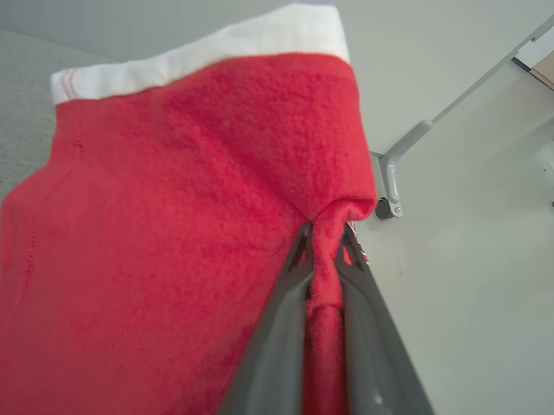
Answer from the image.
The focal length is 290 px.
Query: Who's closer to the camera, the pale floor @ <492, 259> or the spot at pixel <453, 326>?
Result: spot at pixel <453, 326>
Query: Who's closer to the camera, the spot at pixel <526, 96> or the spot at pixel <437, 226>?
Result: spot at pixel <437, 226>
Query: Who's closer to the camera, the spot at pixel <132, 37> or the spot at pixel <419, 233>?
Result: spot at pixel <132, 37>
